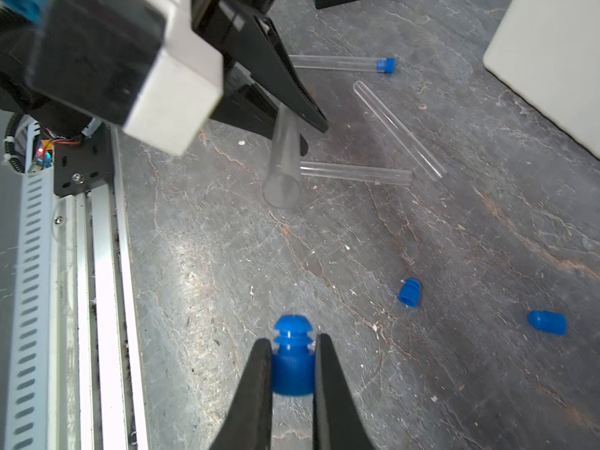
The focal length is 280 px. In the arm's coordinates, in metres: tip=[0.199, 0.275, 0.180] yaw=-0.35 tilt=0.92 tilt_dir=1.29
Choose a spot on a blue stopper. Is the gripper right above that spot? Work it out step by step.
Blue stopper: pixel (292, 357)
Where the gripper would land: (287, 361)
Error right in the image ~ 0.002 m
Error up in the image ~ 0.002 m
Image right, in the arm's axes = (cos(yaw), sin(yaw)) = (cos(-0.35), sin(-0.35)) = (0.939, -0.343)
Image up, in the arm's axes = (-sin(yaw), cos(yaw)) = (0.343, 0.939)
Move = error right * image right + error up * image up = 0.002 * (0.939, -0.343) + 0.002 * (0.343, 0.939) = (0.003, 0.001) m
Target = tip + move = (0.199, 0.275) + (0.003, 0.001) = (0.202, 0.276) m
Distance to move = sqrt(0.003**2 + 0.001**2) = 0.003 m
Lined up (within 0.02 m)? 0.003 < 0.02, so yes
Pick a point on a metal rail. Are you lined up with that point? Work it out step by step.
Metal rail: pixel (101, 307)
Where the gripper would land: (287, 361)
Error right in the image ~ -0.208 m
Error up in the image ~ 0.038 m
Image right, in the arm's axes = (cos(yaw), sin(yaw)) = (cos(-0.35), sin(-0.35)) = (0.939, -0.343)
Image up, in the arm's axes = (-sin(yaw), cos(yaw)) = (0.343, 0.939)
Move = error right * image right + error up * image up = -0.208 * (0.939, -0.343) + 0.038 * (0.343, 0.939) = (-0.182, 0.107) m
Target = tip + move = (0.199, 0.275) + (-0.182, 0.107) = (0.017, 0.382) m
Distance to move = sqrt((-0.182)**2 + 0.107**2) = 0.211 m
Lined up (within 0.02 m)? 0.211 >= 0.02, so no
